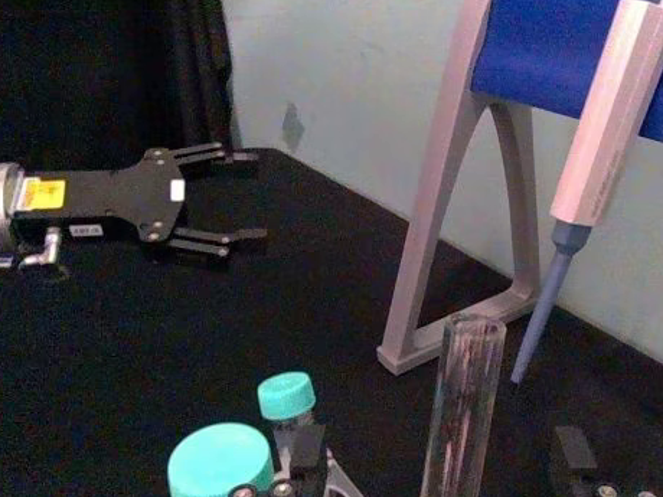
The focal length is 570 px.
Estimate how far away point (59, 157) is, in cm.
86.1
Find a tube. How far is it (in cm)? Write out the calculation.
Pixel: (463, 393)
Edges: (430, 435), (487, 443)
Apparent span = √((487 - 430)² + (443 - 435)²) = 58 px
True span ≈ 1.7 cm
Distance = focal length × true span / apparent span = 570 × 1.7 / 58 = 16.7 cm
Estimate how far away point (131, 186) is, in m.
0.37
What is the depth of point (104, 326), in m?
0.47
